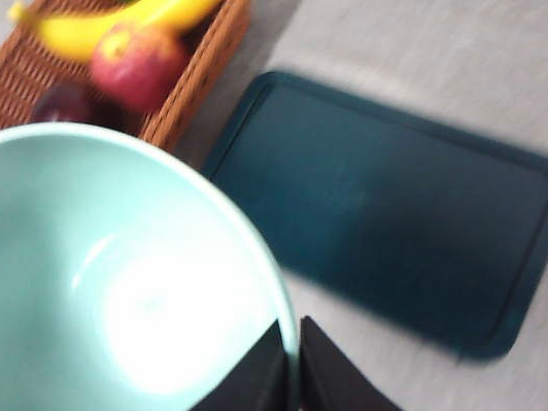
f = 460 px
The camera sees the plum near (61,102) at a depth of 0.375 m.
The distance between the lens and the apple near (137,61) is 0.364 m.
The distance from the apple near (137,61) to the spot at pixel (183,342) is 0.264 m.
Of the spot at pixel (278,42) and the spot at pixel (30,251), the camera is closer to the spot at pixel (30,251).
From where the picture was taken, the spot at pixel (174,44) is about 0.381 m away.
